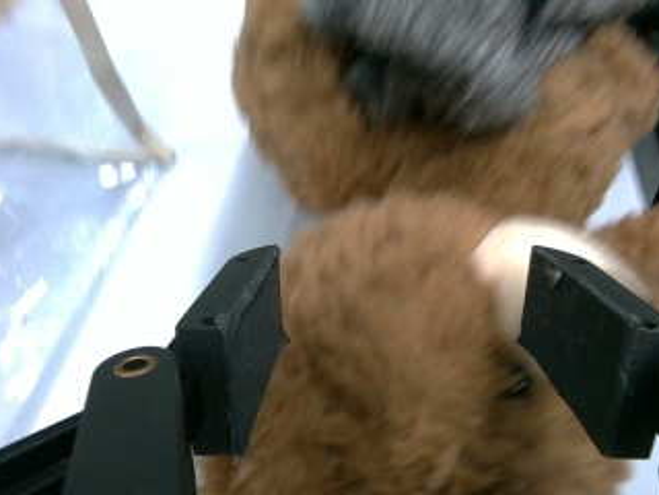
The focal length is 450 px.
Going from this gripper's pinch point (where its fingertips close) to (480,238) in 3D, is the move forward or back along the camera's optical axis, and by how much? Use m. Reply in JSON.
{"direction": "forward", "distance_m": 0.027}

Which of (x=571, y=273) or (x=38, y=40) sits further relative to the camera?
(x=38, y=40)

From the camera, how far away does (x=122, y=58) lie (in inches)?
14.27

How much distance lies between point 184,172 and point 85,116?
94 mm

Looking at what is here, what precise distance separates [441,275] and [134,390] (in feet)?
0.31

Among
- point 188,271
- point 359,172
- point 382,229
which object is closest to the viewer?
point 382,229

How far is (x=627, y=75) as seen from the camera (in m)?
0.15

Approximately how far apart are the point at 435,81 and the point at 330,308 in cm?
8.0

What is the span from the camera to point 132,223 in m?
0.27

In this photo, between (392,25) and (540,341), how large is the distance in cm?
10.0

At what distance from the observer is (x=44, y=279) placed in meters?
0.25

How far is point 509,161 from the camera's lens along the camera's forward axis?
154 mm

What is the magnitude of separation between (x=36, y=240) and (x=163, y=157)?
3.35 inches

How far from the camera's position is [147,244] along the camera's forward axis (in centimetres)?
26.2

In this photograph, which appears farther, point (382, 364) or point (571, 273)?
point (382, 364)

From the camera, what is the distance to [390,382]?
125 millimetres

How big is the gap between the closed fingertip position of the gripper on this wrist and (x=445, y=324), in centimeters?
2.6

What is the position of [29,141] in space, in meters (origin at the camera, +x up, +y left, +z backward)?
(0.070, 0.196, -0.308)

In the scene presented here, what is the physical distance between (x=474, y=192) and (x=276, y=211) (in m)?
0.14

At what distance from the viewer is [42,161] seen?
303mm

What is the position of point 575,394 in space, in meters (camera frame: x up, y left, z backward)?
(-0.027, -0.045, -0.079)

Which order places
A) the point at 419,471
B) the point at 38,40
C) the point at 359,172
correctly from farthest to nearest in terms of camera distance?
the point at 38,40 → the point at 359,172 → the point at 419,471

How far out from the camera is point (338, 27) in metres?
0.15

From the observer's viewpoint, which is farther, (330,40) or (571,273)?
(330,40)

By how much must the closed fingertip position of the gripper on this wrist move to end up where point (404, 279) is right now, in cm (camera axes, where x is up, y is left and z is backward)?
(-0.2, -0.4, -2.2)

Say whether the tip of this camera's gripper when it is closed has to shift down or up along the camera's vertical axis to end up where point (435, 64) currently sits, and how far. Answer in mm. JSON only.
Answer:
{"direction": "up", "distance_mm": 65}

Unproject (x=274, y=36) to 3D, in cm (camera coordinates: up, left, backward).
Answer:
(7.5, 1.9, -16.1)
